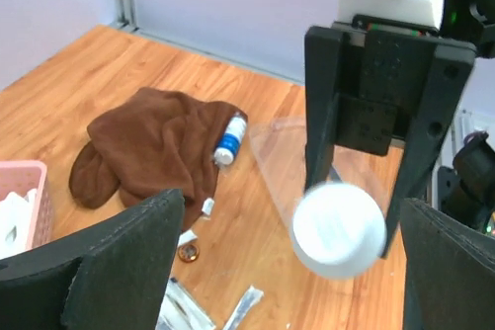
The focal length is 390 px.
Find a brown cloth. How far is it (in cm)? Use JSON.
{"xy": [152, 144], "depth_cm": 58.1}
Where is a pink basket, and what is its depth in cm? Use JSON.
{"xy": [14, 176], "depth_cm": 44.8}
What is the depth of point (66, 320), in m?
0.074
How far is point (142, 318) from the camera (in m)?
0.112
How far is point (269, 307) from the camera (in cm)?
46.6
